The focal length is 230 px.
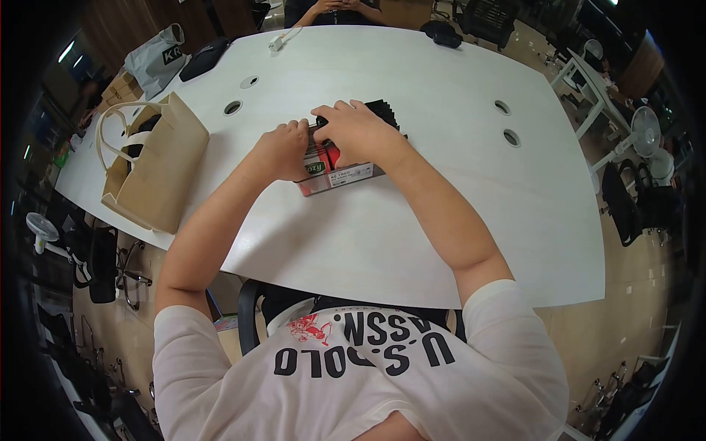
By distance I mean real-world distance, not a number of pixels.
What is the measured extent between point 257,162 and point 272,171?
0.077 ft

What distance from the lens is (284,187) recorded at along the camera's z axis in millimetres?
441

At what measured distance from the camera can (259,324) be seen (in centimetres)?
51.7

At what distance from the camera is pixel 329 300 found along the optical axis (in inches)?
17.84

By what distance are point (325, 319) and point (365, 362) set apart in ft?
0.49

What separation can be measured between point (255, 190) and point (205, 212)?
0.08 m

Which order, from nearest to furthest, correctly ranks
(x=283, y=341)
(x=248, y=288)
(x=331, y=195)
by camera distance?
(x=283, y=341) → (x=331, y=195) → (x=248, y=288)

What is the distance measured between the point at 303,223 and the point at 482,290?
0.33 m

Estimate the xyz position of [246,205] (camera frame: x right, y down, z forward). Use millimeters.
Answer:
(-152, -19, 283)

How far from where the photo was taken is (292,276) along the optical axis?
1.253ft

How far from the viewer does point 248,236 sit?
1.310 feet

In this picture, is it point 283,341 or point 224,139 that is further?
point 224,139

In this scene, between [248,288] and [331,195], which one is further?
[248,288]

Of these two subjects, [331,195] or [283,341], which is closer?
[283,341]

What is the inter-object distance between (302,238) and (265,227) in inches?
3.08

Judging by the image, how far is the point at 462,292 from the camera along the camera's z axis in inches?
12.43

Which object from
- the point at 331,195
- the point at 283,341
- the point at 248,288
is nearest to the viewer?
the point at 283,341

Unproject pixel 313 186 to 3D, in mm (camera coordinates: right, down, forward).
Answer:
(-82, -62, 414)

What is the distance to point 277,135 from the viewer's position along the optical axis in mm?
315

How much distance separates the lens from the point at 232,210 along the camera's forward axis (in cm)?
26.0

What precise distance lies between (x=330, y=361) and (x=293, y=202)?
0.978 feet

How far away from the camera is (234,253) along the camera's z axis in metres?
0.39

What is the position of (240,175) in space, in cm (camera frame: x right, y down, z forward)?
(-15.4, -5.8, 26.5)
